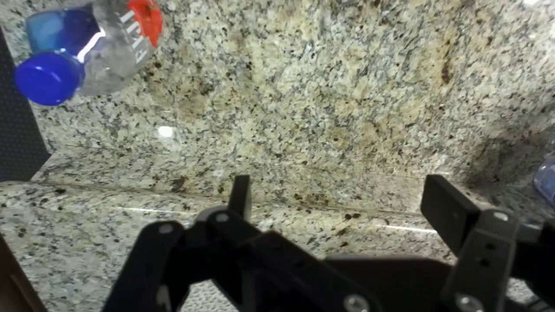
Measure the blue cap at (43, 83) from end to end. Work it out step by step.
Actual span ≈ 3.4 cm
Endpoints: (34, 101), (59, 54)
Span in pixels = √((59 - 34)² + (101 - 54)²) = 53 px
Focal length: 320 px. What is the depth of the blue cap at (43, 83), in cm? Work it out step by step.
Distance = focal length × actual span / span in pixels = 320 × 3.4 / 53 = 20.5 cm
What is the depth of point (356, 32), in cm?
35.7
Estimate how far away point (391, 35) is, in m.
0.360
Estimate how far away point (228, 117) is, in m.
0.419
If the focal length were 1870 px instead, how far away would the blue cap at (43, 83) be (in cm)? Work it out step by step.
Distance = focal length × actual span / span in pixels = 1870 × 3.4 / 53 = 120.0 cm
